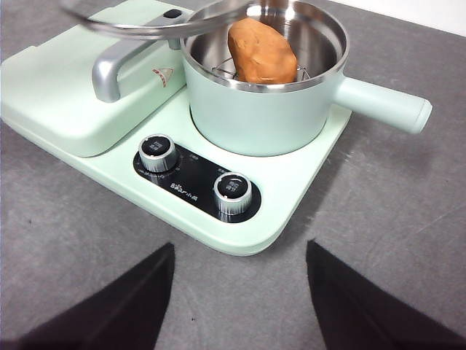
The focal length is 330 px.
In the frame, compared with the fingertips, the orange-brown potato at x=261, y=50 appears higher.
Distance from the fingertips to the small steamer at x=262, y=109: 18.0 cm.
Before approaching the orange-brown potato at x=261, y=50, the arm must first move 2.0 cm right and 6.8 cm up.
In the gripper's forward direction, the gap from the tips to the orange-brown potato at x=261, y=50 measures 22.1 cm.
